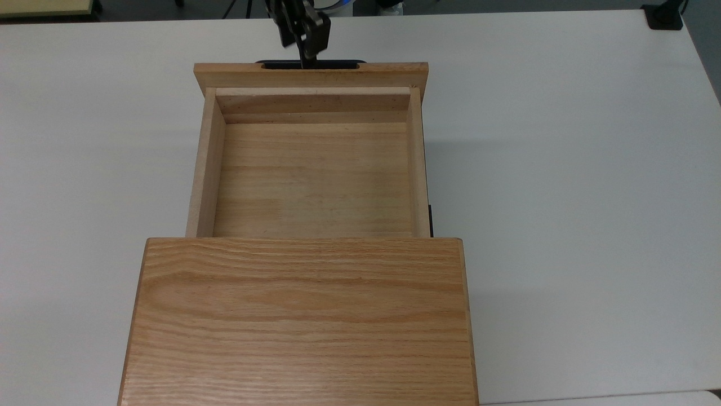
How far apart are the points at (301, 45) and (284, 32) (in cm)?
6.1
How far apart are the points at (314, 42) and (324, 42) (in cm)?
2.0
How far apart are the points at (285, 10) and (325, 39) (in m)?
0.057
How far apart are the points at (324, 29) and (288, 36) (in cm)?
11.4
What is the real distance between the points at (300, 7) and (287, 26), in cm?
9.9
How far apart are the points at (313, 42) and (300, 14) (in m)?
0.034
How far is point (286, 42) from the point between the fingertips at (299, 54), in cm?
2.5
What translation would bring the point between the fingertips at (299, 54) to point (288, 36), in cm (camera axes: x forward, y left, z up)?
-0.3, 1.4, 2.4
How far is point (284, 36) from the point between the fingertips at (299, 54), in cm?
3.0
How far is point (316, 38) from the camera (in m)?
0.602
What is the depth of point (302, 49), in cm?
63.9
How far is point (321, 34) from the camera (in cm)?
60.4
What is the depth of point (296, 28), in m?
0.618
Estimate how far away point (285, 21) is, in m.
0.670
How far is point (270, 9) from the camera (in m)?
0.664
